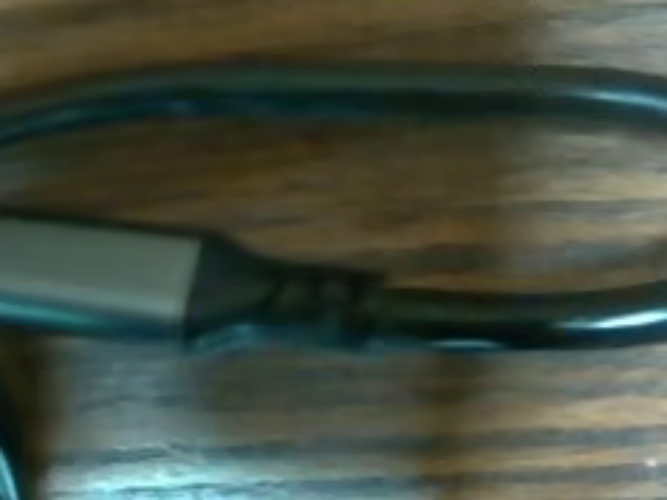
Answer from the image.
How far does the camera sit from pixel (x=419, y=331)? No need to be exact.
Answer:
Approx. 0.09 metres.
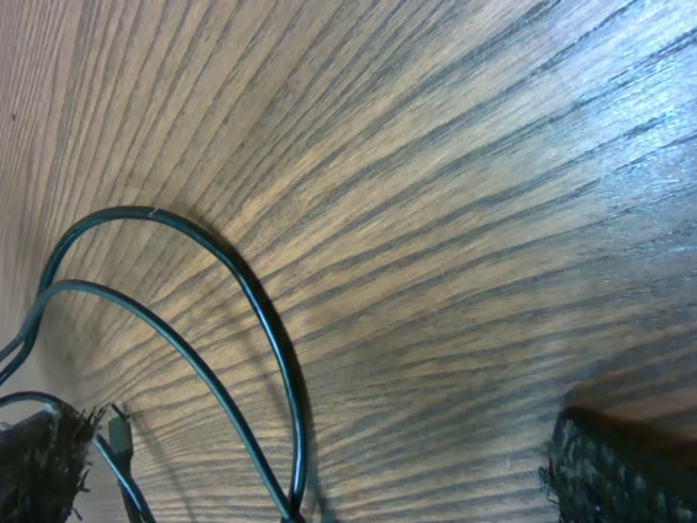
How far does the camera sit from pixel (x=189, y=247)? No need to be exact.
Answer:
Approx. 0.17 metres.
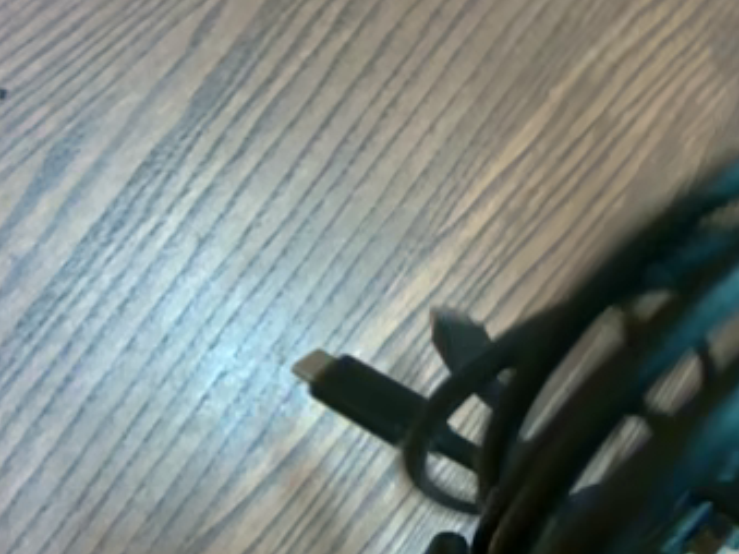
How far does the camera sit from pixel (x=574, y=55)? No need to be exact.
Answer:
Approx. 0.32 metres.
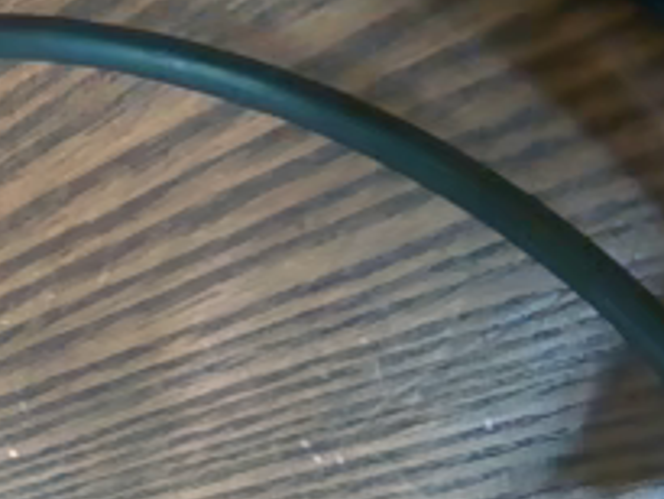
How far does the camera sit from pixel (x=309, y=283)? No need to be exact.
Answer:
Approx. 0.11 metres.
